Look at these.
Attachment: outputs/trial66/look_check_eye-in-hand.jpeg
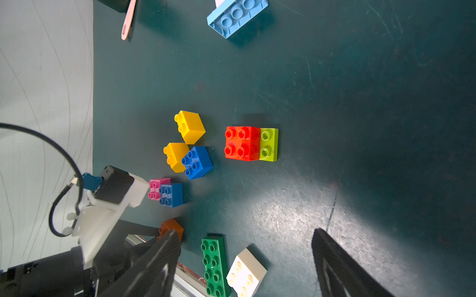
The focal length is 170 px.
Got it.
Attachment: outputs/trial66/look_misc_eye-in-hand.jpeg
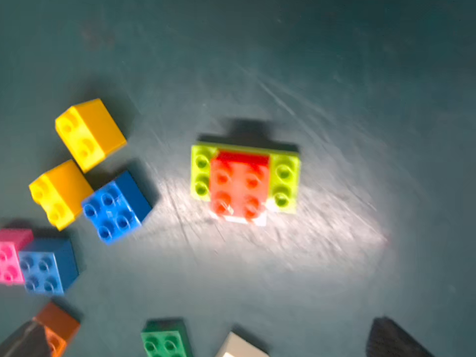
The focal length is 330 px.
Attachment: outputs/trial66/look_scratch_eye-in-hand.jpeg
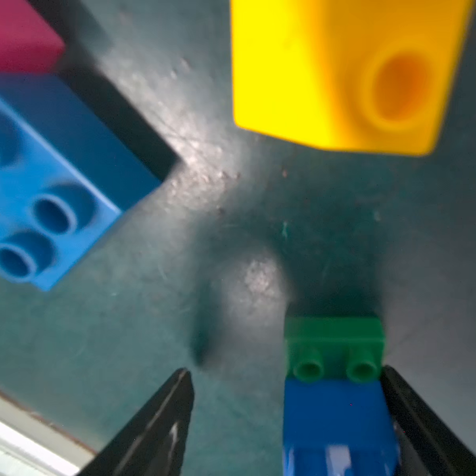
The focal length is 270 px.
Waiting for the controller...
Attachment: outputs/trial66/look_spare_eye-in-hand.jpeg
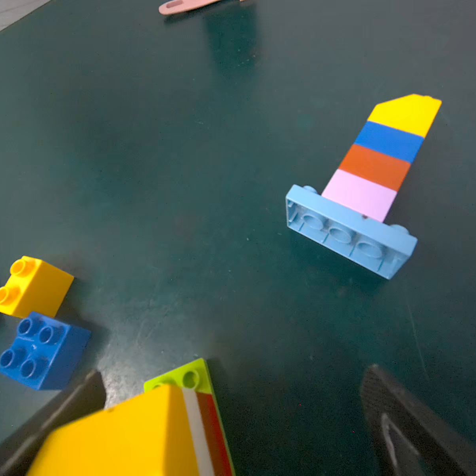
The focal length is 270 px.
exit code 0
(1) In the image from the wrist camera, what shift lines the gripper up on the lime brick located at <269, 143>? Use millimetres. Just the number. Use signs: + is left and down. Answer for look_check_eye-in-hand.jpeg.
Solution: [-29, -12]
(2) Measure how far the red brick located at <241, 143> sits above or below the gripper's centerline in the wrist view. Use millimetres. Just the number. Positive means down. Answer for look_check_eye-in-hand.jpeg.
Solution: -12
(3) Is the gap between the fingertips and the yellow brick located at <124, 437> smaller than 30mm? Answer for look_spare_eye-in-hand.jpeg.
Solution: No
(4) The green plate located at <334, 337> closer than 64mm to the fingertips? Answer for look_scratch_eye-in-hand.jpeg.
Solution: Yes
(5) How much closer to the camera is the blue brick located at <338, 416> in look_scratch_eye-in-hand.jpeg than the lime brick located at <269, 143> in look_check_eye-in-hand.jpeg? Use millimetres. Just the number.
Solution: 98
